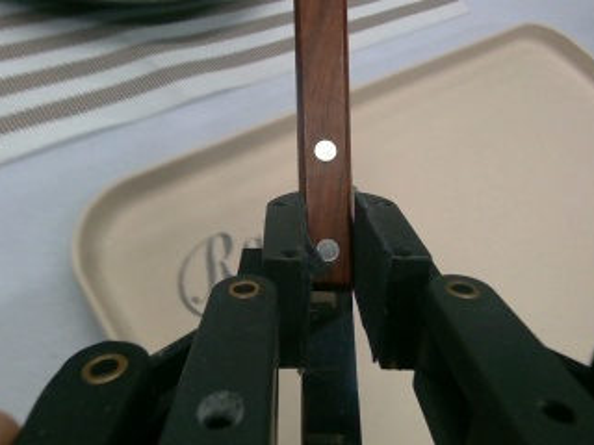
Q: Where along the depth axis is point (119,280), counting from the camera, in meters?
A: I'd estimate 0.151 m.
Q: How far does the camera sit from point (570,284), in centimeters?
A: Looks like 20.7 cm.
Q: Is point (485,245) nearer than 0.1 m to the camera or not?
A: Nope.
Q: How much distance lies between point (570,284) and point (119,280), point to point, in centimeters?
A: Roughly 21.5 cm in a straight line.
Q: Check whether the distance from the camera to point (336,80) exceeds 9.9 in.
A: Nope.
